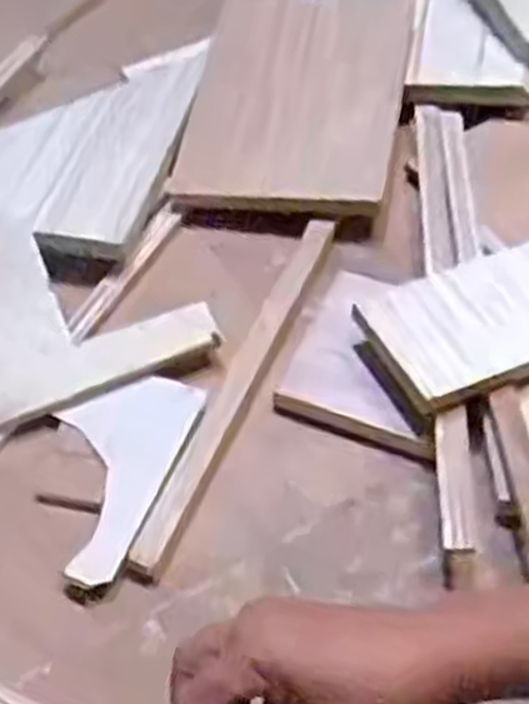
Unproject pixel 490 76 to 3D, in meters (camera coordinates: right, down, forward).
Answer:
(0.175, -0.215, 0.782)

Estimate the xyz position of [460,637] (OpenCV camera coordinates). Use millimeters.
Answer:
(82, 120, 404)

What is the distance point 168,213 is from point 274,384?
192 millimetres

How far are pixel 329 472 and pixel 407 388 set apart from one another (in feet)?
0.232

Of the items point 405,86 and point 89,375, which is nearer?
point 89,375

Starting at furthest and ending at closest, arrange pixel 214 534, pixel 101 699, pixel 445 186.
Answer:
pixel 445 186 → pixel 214 534 → pixel 101 699

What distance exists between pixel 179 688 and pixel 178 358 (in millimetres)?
259

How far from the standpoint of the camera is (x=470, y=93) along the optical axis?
2.564 feet

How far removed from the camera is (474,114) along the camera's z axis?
0.785m

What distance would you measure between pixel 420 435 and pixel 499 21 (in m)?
0.427

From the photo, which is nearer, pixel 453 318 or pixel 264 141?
pixel 453 318

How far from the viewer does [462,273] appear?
0.638 metres

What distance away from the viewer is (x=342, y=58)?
79.6cm

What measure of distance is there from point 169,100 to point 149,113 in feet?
0.108

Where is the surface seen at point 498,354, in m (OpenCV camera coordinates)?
(0.147, 0.003, 0.621)

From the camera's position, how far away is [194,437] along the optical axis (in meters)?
0.610

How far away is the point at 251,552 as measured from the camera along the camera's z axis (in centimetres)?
56.1

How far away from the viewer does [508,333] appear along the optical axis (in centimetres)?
62.7

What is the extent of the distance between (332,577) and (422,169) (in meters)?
0.345

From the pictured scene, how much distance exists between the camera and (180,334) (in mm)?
639

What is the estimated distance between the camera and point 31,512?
1.891 feet

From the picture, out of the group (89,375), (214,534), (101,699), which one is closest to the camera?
(101,699)

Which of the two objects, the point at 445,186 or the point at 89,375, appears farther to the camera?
the point at 445,186
